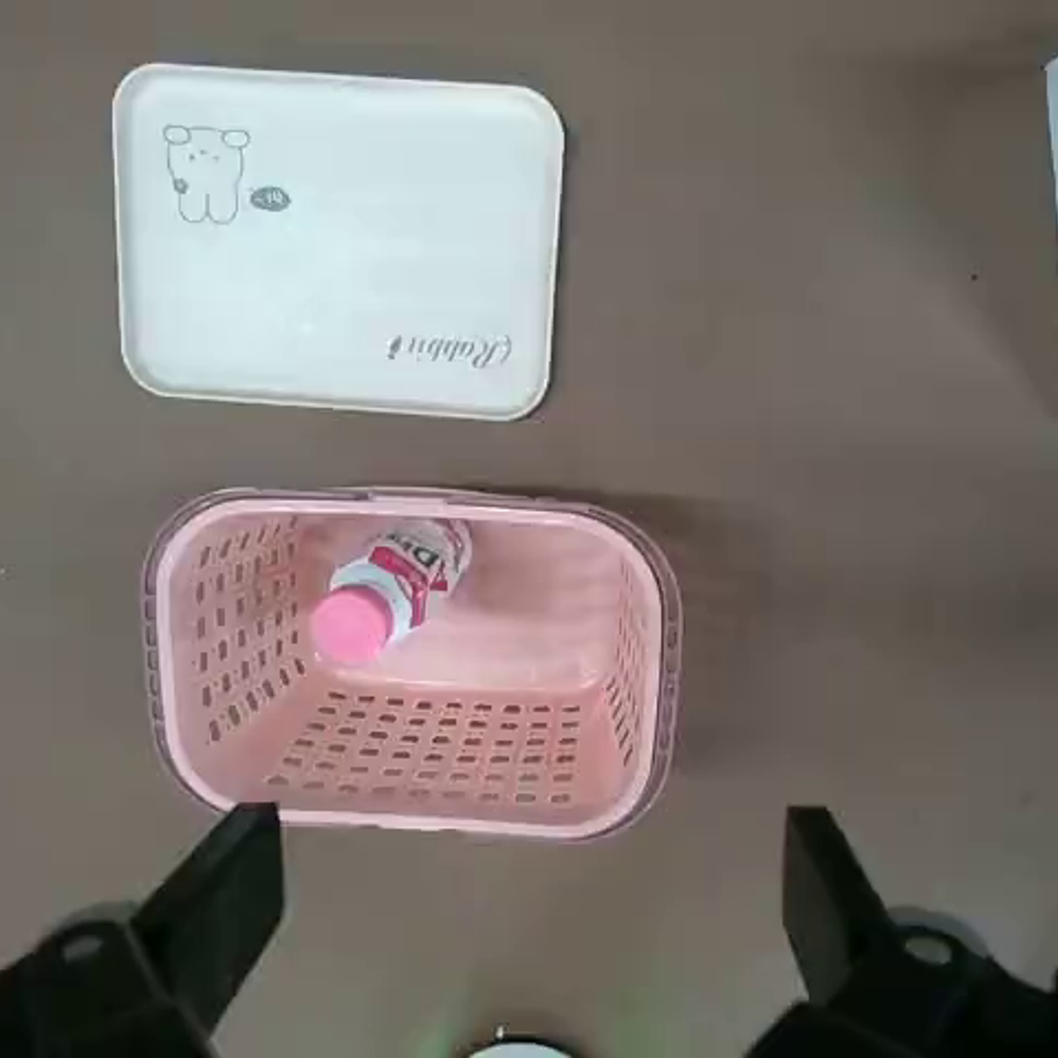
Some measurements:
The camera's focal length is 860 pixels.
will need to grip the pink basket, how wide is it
20 centimetres
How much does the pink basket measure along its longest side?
30 centimetres
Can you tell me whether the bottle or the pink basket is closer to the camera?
the bottle
